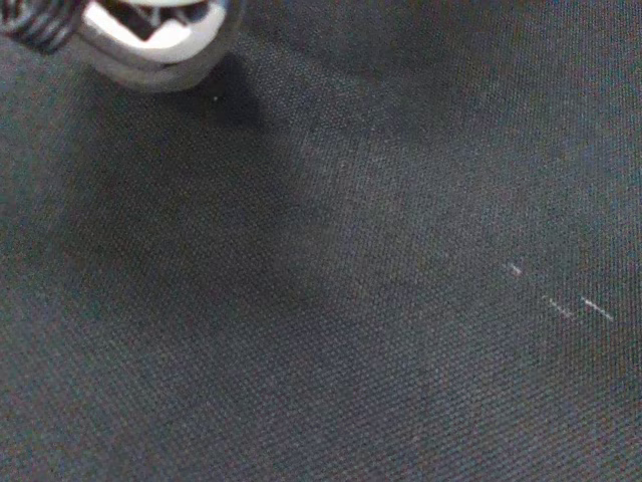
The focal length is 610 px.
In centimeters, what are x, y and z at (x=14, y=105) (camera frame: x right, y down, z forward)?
(-5.8, -2.6, 11.6)

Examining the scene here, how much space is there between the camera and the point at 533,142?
12.1 centimetres

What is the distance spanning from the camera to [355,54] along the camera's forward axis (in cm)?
13.0

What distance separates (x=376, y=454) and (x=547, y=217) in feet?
0.18

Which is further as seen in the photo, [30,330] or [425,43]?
[425,43]

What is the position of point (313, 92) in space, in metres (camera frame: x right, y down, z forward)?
(-0.002, -0.030, 0.124)

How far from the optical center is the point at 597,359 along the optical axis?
100 mm

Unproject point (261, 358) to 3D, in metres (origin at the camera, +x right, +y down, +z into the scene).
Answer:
(-0.010, 0.018, 0.096)

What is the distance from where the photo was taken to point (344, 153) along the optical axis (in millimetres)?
117

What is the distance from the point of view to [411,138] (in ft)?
0.39

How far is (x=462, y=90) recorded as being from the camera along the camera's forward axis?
0.13 meters

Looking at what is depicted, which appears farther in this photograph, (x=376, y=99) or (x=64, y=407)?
(x=376, y=99)

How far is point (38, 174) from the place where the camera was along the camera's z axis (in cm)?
10.9

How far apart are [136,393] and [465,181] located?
0.07 m

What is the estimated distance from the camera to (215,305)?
100 millimetres

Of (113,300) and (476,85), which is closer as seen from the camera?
(113,300)

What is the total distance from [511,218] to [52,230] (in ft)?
0.26

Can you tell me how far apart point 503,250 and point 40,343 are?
7.7 cm

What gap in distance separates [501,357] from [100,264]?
67 mm

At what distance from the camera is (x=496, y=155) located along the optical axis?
0.12 meters
